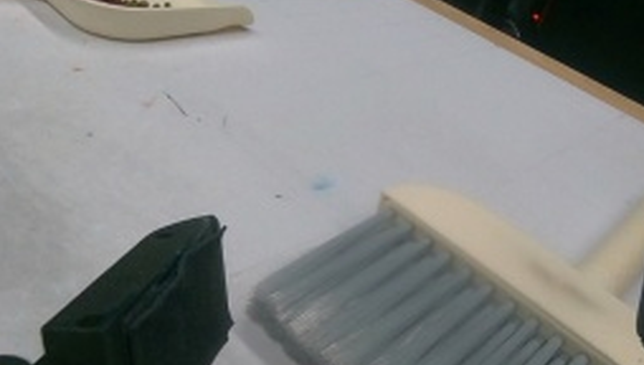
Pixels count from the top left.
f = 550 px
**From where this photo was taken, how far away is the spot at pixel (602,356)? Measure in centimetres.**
16.0 cm

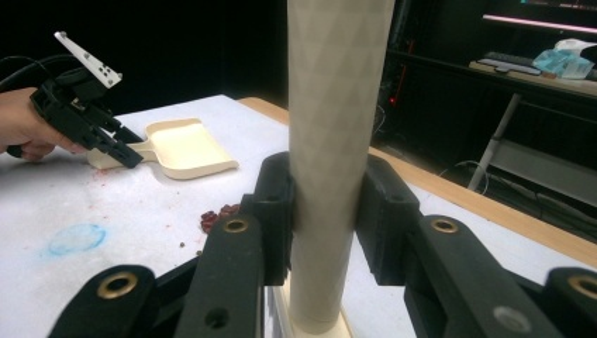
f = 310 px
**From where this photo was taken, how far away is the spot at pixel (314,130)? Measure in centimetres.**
7.7 cm

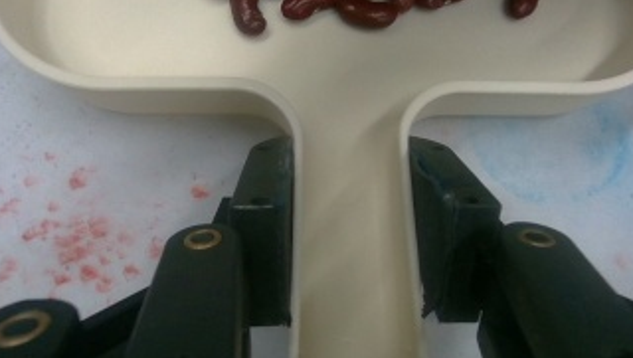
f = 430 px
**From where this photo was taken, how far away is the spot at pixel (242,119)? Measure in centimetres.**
11.2 cm

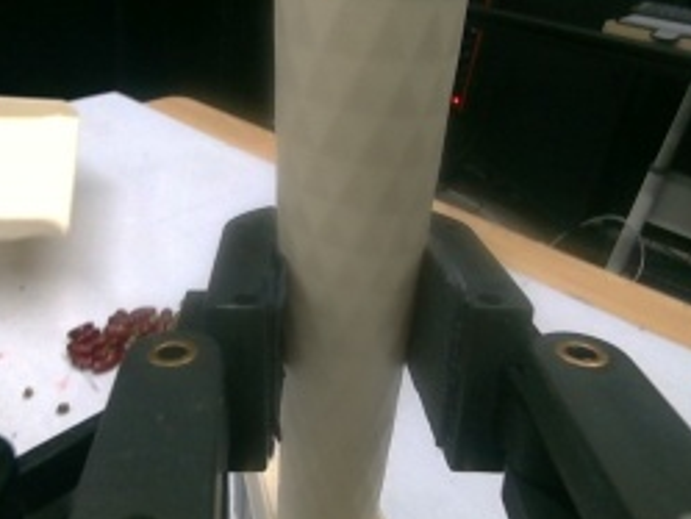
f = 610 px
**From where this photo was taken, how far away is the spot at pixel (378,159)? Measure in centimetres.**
7.5 cm

